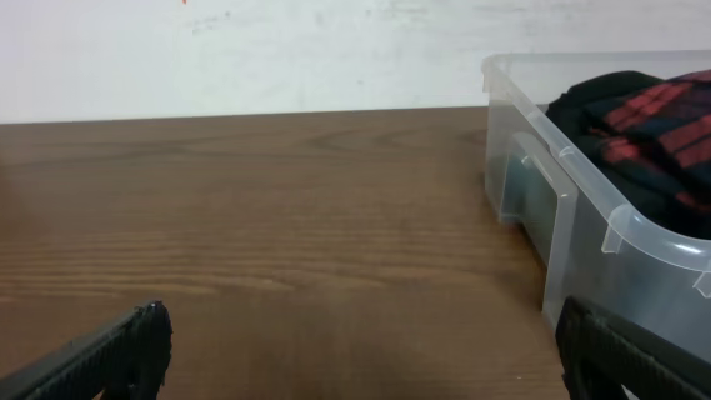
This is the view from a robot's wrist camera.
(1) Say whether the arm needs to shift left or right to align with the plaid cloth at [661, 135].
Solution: Right.
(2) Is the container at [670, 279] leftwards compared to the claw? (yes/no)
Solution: No.
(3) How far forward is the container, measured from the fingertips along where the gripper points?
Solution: 7.3 centimetres.
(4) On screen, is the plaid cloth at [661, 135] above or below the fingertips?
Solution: Above.
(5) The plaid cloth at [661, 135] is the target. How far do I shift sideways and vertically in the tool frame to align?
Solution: Right 20.3 centimetres and down 2.1 centimetres.
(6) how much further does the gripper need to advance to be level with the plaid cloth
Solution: 18.0 centimetres.
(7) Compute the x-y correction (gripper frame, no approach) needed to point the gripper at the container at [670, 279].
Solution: Right 14.4 centimetres and down 5.0 centimetres.
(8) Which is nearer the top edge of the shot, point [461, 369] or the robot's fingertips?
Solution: The robot's fingertips.
